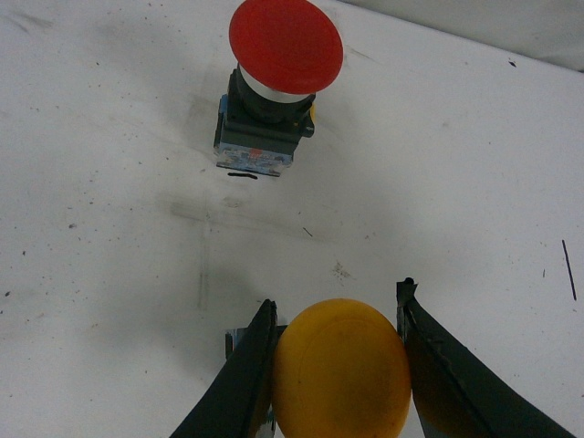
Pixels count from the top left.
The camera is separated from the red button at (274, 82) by 11.7 centimeters.
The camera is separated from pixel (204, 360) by 15.3 centimeters.
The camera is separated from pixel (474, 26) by 24.8 centimeters.
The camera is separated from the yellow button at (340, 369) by 8.0 centimeters.
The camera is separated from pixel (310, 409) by 7.7 centimeters.
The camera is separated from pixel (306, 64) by 11.9 centimeters.
